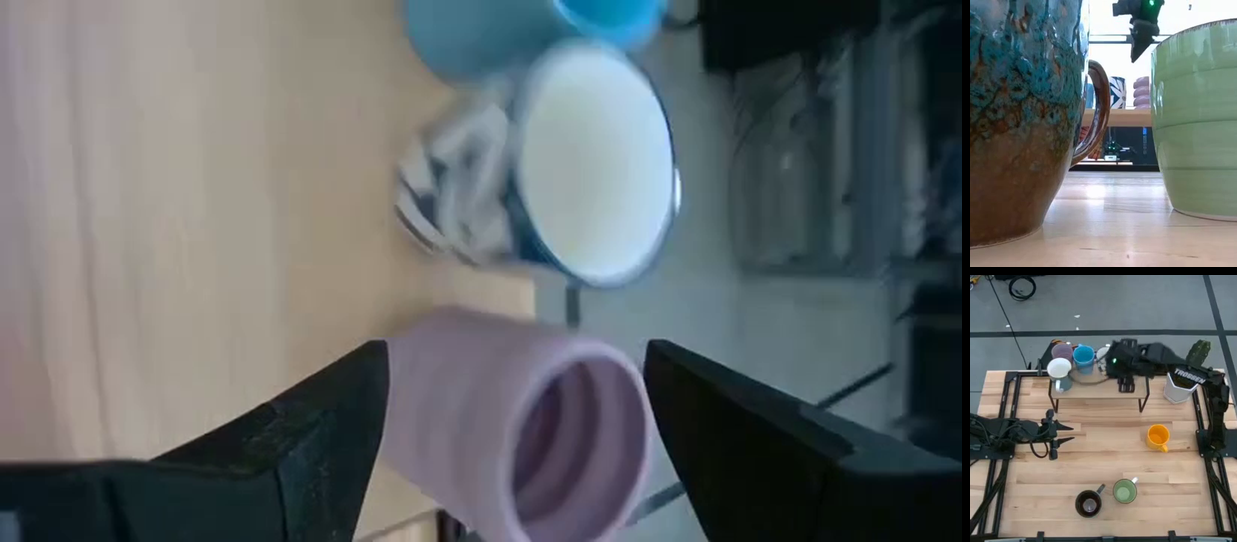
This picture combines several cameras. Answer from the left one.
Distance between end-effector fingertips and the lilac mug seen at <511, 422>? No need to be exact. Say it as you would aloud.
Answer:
six centimetres
